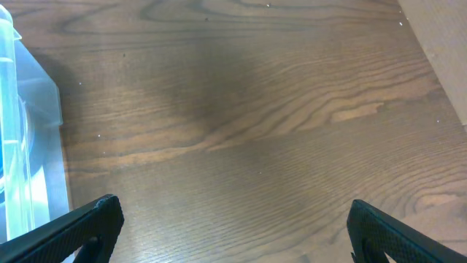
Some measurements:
forward fingertip travel left to the container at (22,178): 88 mm
the container L/R of the gripper: Left
